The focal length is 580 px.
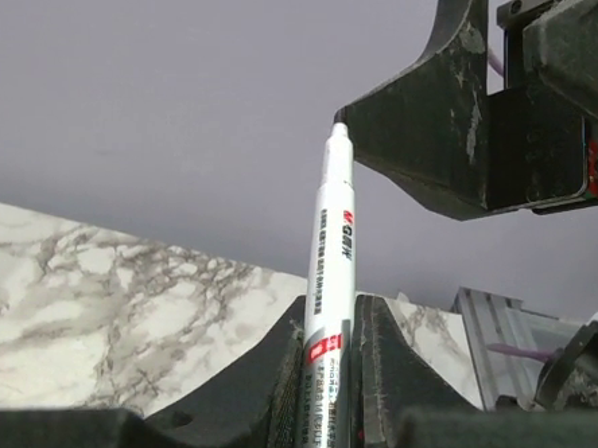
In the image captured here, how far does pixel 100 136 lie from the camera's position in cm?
73.0

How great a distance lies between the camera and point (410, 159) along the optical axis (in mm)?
184

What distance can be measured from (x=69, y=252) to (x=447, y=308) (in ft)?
1.56

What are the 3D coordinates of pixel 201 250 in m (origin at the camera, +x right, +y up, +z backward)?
(-0.124, -0.035, -0.774)

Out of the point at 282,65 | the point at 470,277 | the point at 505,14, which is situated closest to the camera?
the point at 505,14

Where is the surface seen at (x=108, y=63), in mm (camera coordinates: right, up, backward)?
(-213, 181, -691)

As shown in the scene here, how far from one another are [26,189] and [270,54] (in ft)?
1.16

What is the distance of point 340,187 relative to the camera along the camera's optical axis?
5.77 inches

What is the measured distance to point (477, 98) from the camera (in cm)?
21.7

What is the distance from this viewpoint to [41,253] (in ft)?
2.15

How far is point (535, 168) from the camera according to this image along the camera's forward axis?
0.20 meters

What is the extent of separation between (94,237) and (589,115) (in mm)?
655

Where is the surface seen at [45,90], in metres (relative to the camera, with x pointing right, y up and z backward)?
(-0.291, 0.154, -0.714)

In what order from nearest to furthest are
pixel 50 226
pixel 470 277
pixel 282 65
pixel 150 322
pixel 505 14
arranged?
1. pixel 505 14
2. pixel 150 322
3. pixel 282 65
4. pixel 50 226
5. pixel 470 277

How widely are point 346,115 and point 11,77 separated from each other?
2.145 feet

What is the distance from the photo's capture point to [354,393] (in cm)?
10.2

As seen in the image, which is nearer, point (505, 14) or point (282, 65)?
point (505, 14)

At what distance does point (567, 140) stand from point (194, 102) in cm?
55.8

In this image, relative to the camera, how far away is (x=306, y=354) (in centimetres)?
10.9

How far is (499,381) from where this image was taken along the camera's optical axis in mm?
610

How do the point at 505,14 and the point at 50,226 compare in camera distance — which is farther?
the point at 50,226

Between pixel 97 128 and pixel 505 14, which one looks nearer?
pixel 505 14

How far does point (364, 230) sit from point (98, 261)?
31.4 centimetres
